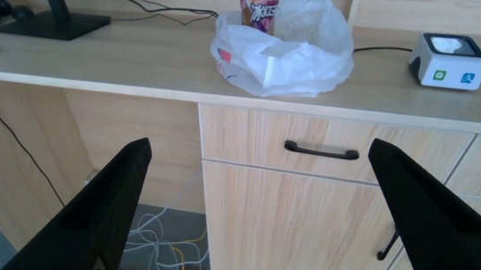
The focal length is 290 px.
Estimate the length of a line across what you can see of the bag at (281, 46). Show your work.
Actual size ≈ 22.3 cm
Edge pixels: (211, 46), (353, 46)
Apparent size = 353 - 211 = 142 px
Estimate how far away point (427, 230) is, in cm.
9.2
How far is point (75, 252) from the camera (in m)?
0.07
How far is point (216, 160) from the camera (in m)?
0.53
